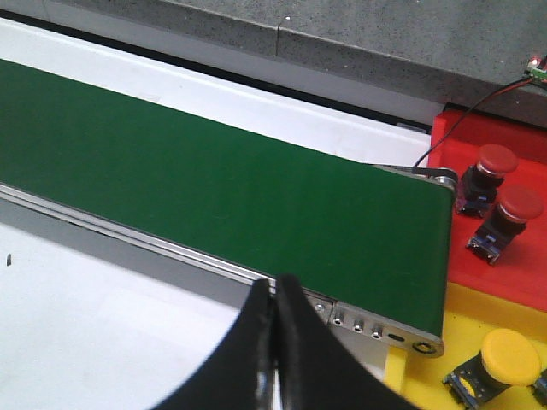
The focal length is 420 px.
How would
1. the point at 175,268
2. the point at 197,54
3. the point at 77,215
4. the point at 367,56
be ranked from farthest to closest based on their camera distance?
the point at 197,54
the point at 367,56
the point at 175,268
the point at 77,215

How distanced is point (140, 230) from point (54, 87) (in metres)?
0.221

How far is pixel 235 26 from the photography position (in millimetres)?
528

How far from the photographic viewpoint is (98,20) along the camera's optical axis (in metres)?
0.610

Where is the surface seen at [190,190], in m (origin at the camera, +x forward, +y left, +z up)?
(0.367, 0.070, 0.004)

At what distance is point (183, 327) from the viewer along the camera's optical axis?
0.359m

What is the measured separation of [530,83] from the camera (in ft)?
1.513

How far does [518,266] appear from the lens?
1.366ft

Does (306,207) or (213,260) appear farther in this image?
(306,207)

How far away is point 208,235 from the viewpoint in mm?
336

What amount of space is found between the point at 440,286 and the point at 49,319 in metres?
0.319

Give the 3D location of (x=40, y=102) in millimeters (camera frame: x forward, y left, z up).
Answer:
(432, 234, 94)

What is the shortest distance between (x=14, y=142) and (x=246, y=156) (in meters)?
0.214

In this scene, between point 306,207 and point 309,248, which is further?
point 306,207

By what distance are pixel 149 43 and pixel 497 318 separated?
551mm

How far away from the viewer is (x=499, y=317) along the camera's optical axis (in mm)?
369

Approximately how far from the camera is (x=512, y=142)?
20.24 inches

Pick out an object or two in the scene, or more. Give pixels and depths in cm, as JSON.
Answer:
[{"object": "yellow button", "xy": [508, 354], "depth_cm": 28.0}, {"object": "yellow tray", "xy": [504, 308], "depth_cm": 36.3}]
